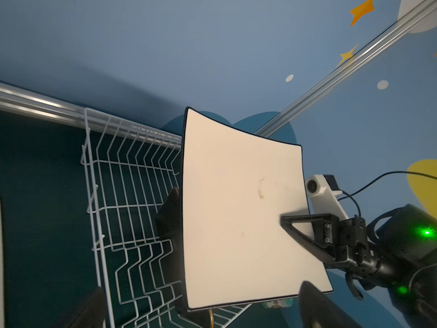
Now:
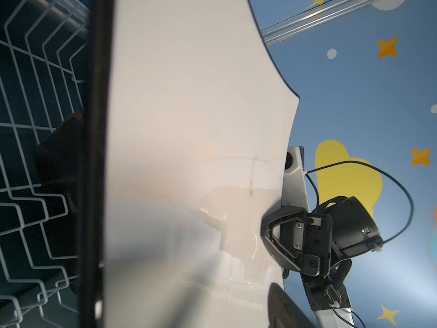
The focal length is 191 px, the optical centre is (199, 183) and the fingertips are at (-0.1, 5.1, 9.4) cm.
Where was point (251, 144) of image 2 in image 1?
[257, 173]
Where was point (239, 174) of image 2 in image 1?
[247, 187]
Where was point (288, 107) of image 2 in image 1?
[291, 152]
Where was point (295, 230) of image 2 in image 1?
[325, 229]
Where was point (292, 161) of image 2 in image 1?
[316, 185]
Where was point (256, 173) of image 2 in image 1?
[264, 186]
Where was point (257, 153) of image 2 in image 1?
[264, 177]
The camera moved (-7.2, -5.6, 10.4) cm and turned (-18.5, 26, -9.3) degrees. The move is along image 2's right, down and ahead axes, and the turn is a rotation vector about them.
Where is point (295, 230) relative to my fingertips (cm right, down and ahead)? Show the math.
Same point in image 1: (325, 229)
Lens distortion: small
With the camera's turn undone = (325, 229) rotated by (18.5, -26, 9.3) degrees = (219, 173)
Parallax in x = 219 − 295 = -76 px
Pixels from centre = 219 − 199 = 20 px
Depth = (focal length × move right − pixels from centre × move ahead) ÷ parallax = (191 × (-7.2) − 20 × 10.4) ÷ (-76) = (-1375.2 − 208) ÷ (-76) = -1583.2 ÷ (-76) = 20.8 cm
Right of the camera ≈ 10.4 cm
Down from the camera ≈ 4.7 cm
Offset = (right, down, depth) − fingertips = (10.4, 4.7, 20.8) − (-0.1, 5.1, 9.4) = (10.5, -0.4, 11.4) cm
Between the fingers? no
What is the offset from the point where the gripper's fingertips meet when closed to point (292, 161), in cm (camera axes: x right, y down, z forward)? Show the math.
Same point in image 1: (316, 185)
Lens distortion: small
With the camera's turn undone = (316, 185) rotated by (18.5, -26, 9.3) degrees = (222, 136)
Parallax in x = 222 − 292 = -70 px
Pixels from centre = 222 − 199 = 23 px
Depth = (focal length × move right − pixels from centre × move ahead) ÷ parallax = (191 × (-7.2) − 23 × 10.4) ÷ (-70) = (-1375.2 − 239.2) ÷ (-70) = -1614.4 ÷ (-70) = 23.1 cm
Right of the camera ≈ 11.2 cm
Down from the camera ≈ -2.5 cm
Offset = (right, down, depth) − fingertips = (11.2, -2.5, 23.1) − (-0.1, 5.1, 9.4) = (11.3, -7.6, 13.7) cm
Between the fingers? no
